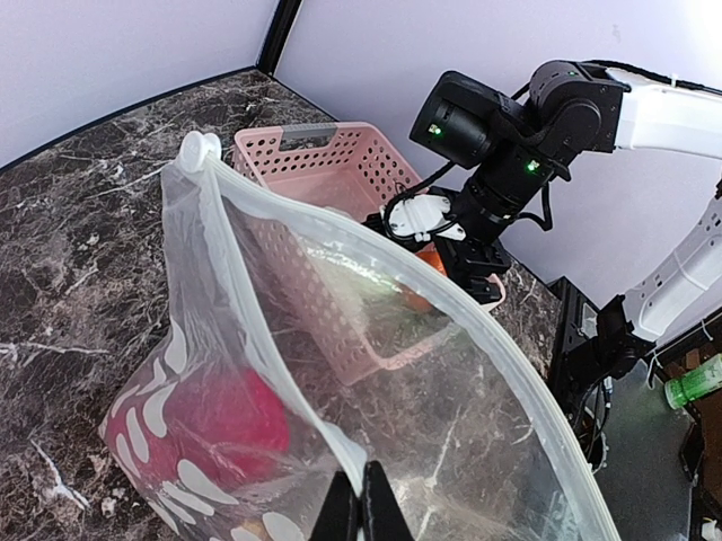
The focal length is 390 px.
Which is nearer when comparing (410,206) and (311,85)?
(410,206)

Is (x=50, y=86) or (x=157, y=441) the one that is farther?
(x=50, y=86)

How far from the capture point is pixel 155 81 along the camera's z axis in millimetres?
500

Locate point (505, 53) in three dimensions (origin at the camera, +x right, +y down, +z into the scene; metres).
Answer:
(0.240, -0.340, 0.503)

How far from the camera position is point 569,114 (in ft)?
0.767

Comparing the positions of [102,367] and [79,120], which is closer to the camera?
[102,367]

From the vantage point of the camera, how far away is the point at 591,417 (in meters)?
0.469

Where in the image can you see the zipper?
(251, 302)

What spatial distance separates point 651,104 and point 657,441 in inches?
24.74

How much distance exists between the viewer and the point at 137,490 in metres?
0.232

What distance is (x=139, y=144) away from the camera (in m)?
0.431

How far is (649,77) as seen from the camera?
0.229 metres

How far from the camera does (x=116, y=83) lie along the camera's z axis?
43.7 centimetres

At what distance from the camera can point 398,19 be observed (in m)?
0.550

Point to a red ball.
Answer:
(227, 417)

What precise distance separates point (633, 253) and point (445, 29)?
501 millimetres

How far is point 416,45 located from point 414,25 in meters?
0.036

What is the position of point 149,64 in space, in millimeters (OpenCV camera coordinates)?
(-301, -309, 466)

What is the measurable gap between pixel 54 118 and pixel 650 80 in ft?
2.147
